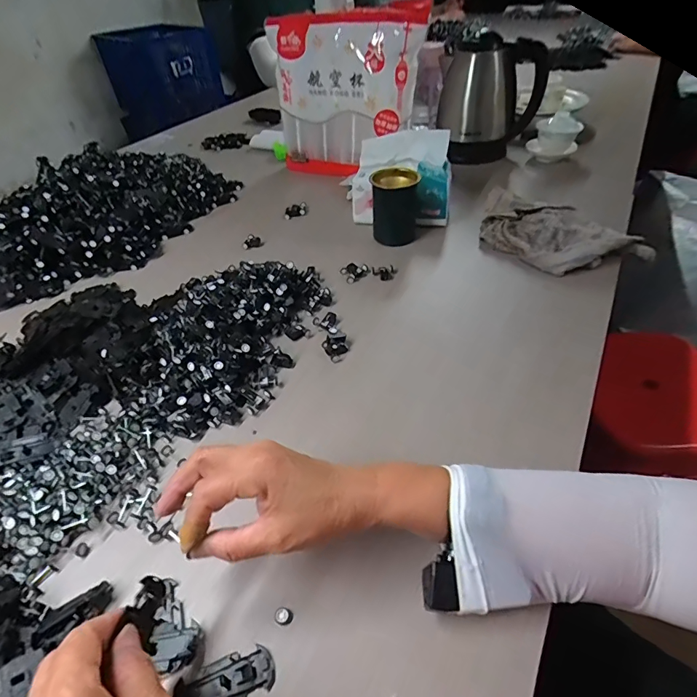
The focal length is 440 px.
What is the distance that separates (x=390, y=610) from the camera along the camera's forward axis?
1.056 ft

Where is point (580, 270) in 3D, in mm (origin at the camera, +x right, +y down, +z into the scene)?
(321, -108, 605)

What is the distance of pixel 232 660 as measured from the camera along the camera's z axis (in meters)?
0.31

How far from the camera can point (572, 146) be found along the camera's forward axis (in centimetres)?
86.6

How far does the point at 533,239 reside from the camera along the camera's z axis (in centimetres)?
64.2

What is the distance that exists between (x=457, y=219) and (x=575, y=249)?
212 millimetres

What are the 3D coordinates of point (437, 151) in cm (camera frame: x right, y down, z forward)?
(14.7, -32.5, 72.2)

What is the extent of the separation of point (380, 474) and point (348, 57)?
77.4 centimetres

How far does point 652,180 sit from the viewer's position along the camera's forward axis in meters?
1.01

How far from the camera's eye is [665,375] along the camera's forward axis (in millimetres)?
816

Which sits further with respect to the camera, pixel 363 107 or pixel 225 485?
pixel 363 107

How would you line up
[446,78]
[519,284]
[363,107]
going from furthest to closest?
[446,78] → [363,107] → [519,284]

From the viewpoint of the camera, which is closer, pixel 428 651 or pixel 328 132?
pixel 428 651

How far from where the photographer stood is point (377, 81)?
2.571ft

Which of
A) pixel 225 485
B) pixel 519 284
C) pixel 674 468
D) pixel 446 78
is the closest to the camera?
pixel 225 485

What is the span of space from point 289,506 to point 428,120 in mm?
1092

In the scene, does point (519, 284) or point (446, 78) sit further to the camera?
point (446, 78)

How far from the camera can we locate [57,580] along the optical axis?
1.168ft

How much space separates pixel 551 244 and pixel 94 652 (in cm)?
65.3

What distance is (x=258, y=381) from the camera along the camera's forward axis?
0.50 meters

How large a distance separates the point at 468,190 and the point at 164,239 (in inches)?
23.57

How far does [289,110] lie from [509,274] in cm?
58.1

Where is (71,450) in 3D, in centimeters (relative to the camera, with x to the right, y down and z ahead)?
(-26.6, 9.8, 42.0)
